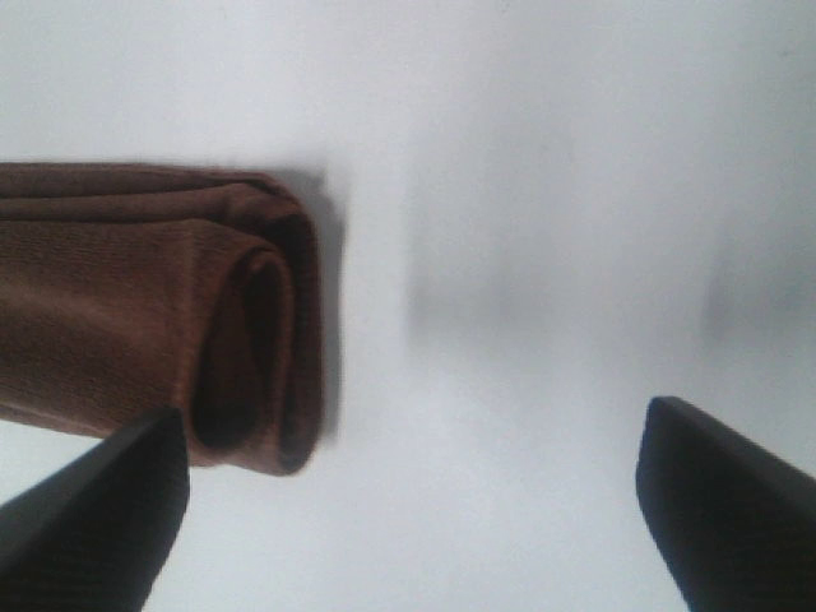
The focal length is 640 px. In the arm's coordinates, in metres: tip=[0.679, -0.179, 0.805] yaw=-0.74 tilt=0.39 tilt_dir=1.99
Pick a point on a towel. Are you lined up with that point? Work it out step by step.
Towel: at (160, 286)
Where the gripper would land: (493, 341)
Error right in the image ≈ -0.096 m
Error up in the image ≈ 0.014 m
Image right, in the arm's axes = (cos(yaw), sin(yaw)) = (cos(-0.74), sin(-0.74)) = (0.738, -0.674)
Image up, in the arm's axes = (-sin(yaw), cos(yaw)) = (0.674, 0.738)
Move = error right × image right + error up × image up = -0.096 × (0.738, -0.674) + 0.014 × (0.674, 0.738) = (-0.061, 0.075) m
Goal = tip + move = (0.679, -0.179) + (-0.061, 0.075) = (0.618, -0.104) m
Length of the move = √((-0.061)² + 0.075²) = 0.097 m
Lined up (within 0.02 m)? 0.097 ≥ 0.02, so no
